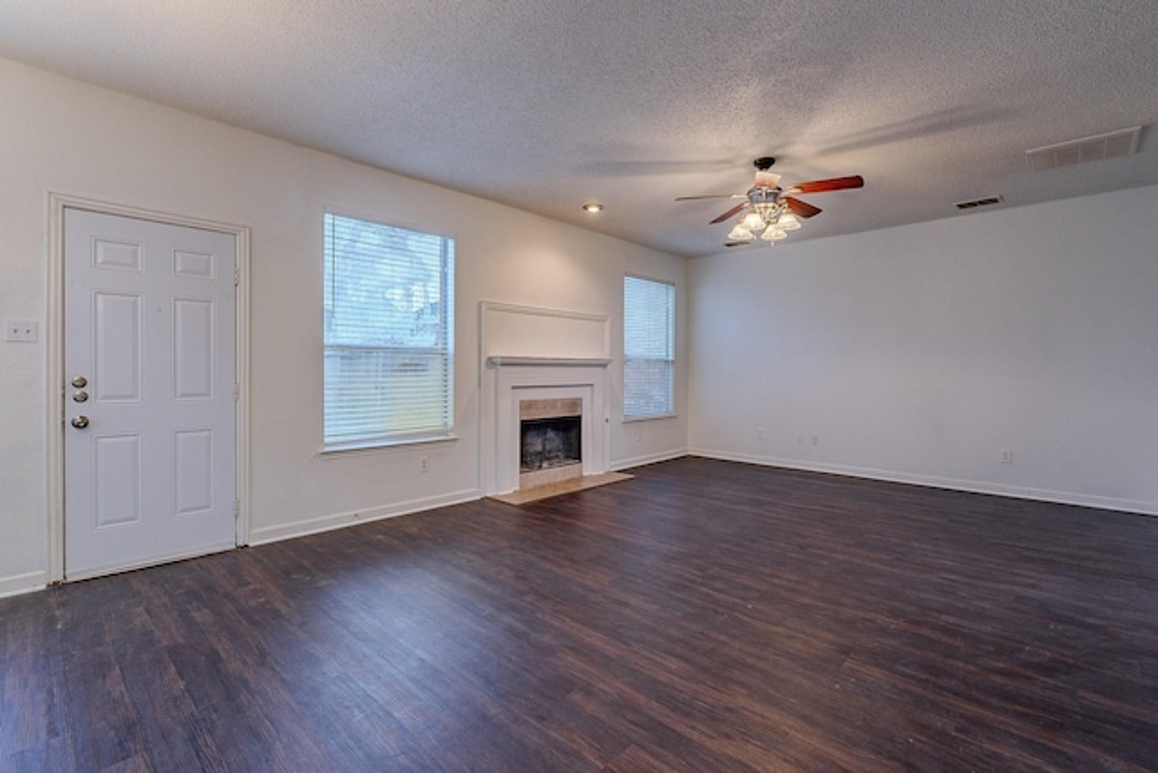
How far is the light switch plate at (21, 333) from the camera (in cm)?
287.3
